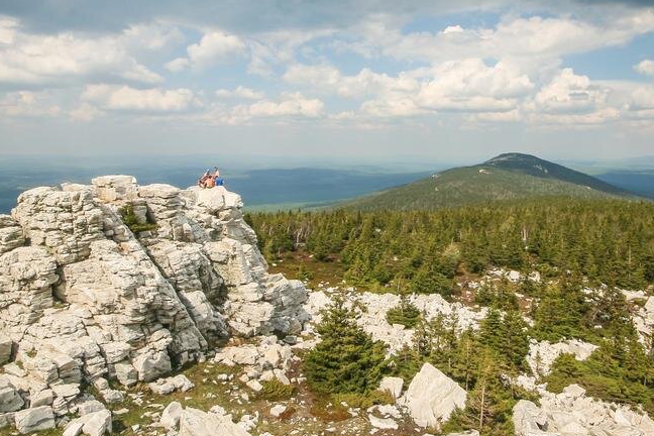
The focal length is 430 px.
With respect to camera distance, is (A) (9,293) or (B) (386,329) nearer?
(A) (9,293)

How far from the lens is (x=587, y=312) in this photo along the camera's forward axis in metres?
54.2

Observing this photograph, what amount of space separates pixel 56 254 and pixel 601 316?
191ft

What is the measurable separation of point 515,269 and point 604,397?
40588 millimetres

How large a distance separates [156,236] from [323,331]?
15.8 m

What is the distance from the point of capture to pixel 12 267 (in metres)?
25.8

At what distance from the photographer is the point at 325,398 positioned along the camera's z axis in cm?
2764

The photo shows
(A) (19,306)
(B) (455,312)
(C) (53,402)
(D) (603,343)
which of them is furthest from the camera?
(B) (455,312)

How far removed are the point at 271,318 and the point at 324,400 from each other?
1031 centimetres

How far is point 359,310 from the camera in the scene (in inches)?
1981

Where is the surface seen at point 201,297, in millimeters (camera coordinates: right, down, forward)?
(-9713, 6101, 32509)

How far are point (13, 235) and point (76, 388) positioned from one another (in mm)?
11939

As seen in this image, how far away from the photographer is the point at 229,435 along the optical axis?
61.6ft

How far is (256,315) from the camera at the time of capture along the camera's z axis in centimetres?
3463

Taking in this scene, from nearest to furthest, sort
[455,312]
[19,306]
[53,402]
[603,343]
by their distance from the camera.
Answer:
1. [53,402]
2. [19,306]
3. [603,343]
4. [455,312]

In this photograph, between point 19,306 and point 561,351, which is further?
point 561,351

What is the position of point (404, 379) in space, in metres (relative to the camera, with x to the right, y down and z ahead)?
(5.26, 11.19, 30.39)

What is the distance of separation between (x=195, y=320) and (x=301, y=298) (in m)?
12.9

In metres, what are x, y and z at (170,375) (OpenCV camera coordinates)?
(-10.01, 10.04, 26.91)

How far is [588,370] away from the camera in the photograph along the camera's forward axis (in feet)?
125

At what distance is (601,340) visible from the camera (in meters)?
43.9

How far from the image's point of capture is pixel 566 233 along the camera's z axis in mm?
80941

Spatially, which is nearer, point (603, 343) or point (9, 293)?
point (9, 293)
